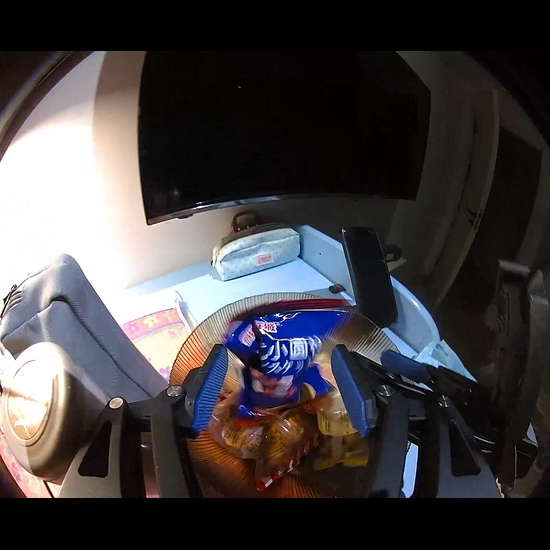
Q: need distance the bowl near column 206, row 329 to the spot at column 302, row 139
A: ~355 millimeters
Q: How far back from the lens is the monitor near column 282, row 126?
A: ~271 millimeters
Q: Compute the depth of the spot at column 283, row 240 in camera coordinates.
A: ~441 millimeters
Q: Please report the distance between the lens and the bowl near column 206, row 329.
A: ~239 millimeters
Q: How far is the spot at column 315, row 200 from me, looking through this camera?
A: ~532 millimeters
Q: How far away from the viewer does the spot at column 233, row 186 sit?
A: ~299 millimeters
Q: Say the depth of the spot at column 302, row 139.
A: ~306 millimeters
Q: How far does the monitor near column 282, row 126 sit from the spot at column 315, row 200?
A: ~279 millimeters
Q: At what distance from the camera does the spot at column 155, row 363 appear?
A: ~254 millimeters
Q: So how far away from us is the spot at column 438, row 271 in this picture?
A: ~1365 millimeters
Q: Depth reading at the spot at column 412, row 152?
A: ~497 millimeters
